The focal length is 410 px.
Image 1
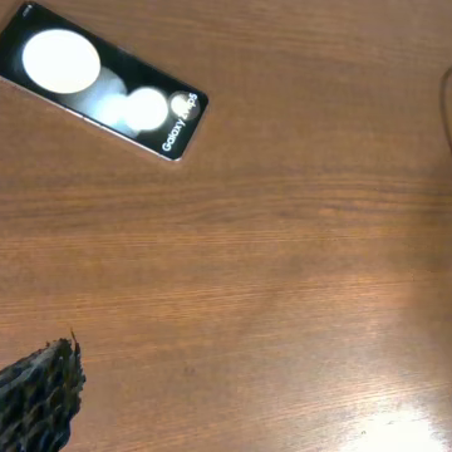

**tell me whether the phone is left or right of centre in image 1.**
left

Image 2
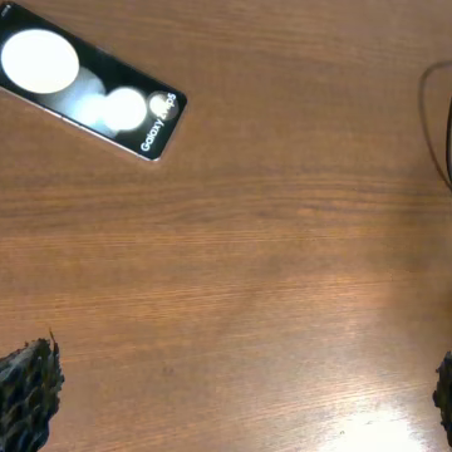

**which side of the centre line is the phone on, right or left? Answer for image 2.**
left

